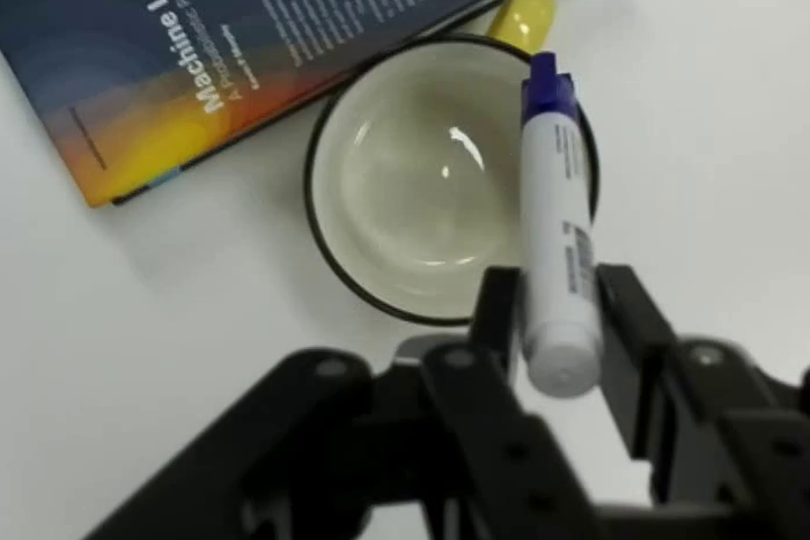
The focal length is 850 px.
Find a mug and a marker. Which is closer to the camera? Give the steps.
Mug: at (412, 152), depth ≈ 35.8 cm
Marker: at (561, 310), depth ≈ 15.0 cm
Comparison: 15.0 < 35.8
Closer: marker
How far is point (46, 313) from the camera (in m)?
0.36
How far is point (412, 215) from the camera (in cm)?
35.9
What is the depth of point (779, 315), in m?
0.37
